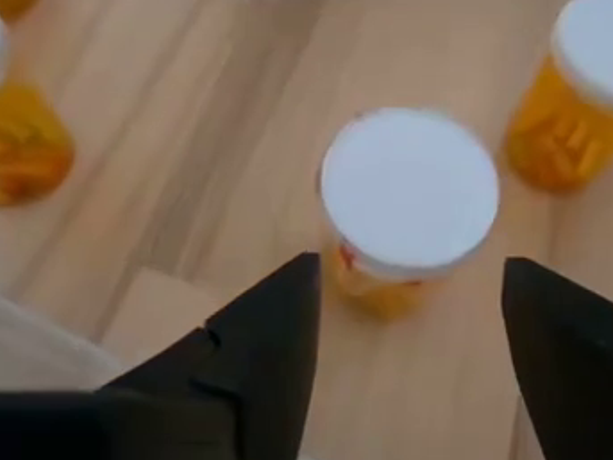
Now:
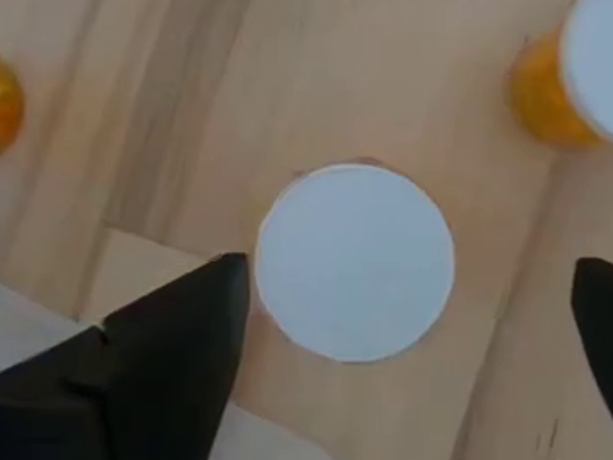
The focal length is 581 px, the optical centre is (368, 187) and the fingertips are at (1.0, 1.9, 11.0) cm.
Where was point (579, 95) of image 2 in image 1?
[576, 70]
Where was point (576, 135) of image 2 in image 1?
[565, 177]
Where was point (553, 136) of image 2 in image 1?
[547, 183]
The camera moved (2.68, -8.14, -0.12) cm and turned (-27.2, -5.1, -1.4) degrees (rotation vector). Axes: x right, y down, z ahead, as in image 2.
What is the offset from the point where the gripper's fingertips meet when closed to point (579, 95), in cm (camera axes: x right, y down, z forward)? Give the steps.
Same point in image 1: (576, 70)
Lens distortion: small
Corrected for the turn = (576, 70) rotated by (27.2, 5.1, 1.4) degrees = (709, -283)
Parallax in y = -283 - 95 = -378 px
Pixels from centre = -283 - 187 = -470 px
Depth = (focal length × move down - pixels from centre × move ahead) / parallax = (581 × (-8.14) - (-470) × (-0.12)) / (-378) = (-4729.34 - 56.4) / (-378) = -4785.74 / (-378) = 12.7 cm
Right of the camera = (x - centre x) × depth / focal length = (579 - 368) × 12.7 / 581 = 4.6 cm
Down from the camera = (y - centre y) × depth / focal length = (95 - 187) × 12.7 / 581 = -2.0 cm
From the fingertips = (right, down, depth) - fingertips = (4.6, -2.0, 12.7) - (1.0, 1.9, 11.0) = (3.6, -3.9, 1.7) cm
Is that point where the fingertips would close? no
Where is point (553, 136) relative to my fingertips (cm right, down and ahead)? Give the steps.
Same point in image 1: (547, 183)
Lens distortion: small
Corrected for the turn = (547, 183) rotated by (27.2, 5.1, 1.4) degrees = (638, -116)
Parallax in y = -116 - 136 = -252 px
Pixels from centre = -116 - 187 = -303 px
Depth = (focal length × move down - pixels from centre × move ahead) / parallax = (581 × (-8.14) - (-303) × (-0.12)) / (-252) = (-4729.34 - 36.36) / (-252) = -4765.7 / (-252) = 18.9 cm
Right of the camera = (x - centre x) × depth / focal length = (553 - 368) × 18.9 / 581 = 6.0 cm
Down from the camera = (y - centre y) × depth / focal length = (136 - 187) × 18.9 / 581 = -1.7 cm
From the fingertips = (right, down, depth) - fingertips = (6.0, -1.7, 18.9) - (1.0, 1.9, 11.0) = (5.0, -3.6, 7.9) cm
Is that point where the fingertips would close? no
